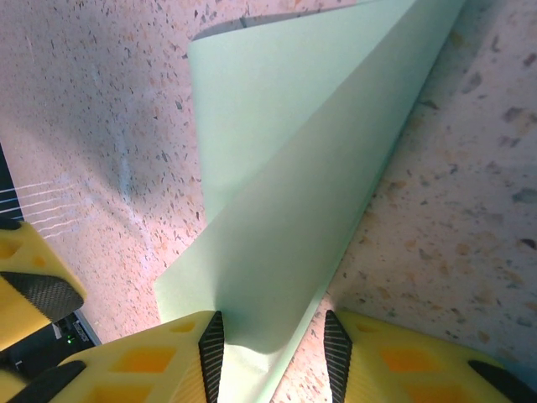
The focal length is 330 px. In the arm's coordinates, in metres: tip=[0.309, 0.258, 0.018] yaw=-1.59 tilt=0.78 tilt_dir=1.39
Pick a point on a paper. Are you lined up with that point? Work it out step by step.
Paper: pixel (302, 168)
Where the gripper would land if lowered vertically: (296, 311)
Error right in the picture: about 0.001 m
Error up in the picture: about 0.044 m
Picture right, in the arm's axes = (cos(yaw), sin(yaw)) = (cos(-1.59), sin(-1.59)) = (-0.019, -1.000)
Picture up, in the arm's axes = (-sin(yaw), cos(yaw)) = (1.000, -0.019)
Move = error right * picture right + error up * picture up = 0.001 * (-0.019, -1.000) + 0.044 * (1.000, -0.019) = (0.044, -0.002) m
Target = tip + move = (0.309, 0.258) + (0.044, -0.002) = (0.353, 0.256) m
Length of the move = sqrt(0.044^2 + (-0.002)^2) = 0.044 m
Lined up (within 0.02 m)? 0.044 >= 0.02, so no
